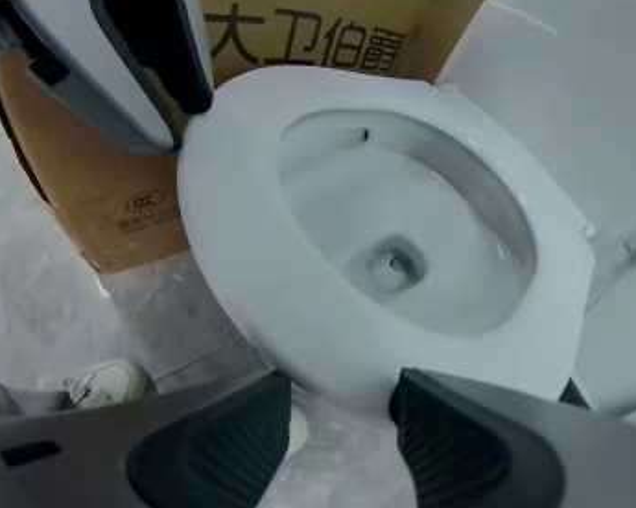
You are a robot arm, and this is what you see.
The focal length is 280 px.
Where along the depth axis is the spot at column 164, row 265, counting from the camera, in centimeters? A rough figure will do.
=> Roughly 52cm from the viewpoint.
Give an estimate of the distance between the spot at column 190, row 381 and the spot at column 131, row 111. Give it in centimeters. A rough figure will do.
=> About 47cm.
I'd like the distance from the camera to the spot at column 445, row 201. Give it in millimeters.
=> Approximately 401mm.
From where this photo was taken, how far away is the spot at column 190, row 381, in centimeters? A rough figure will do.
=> 44cm or so.
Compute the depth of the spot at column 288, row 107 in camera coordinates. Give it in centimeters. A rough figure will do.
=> Around 16cm.
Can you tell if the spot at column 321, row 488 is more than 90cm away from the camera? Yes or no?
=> no
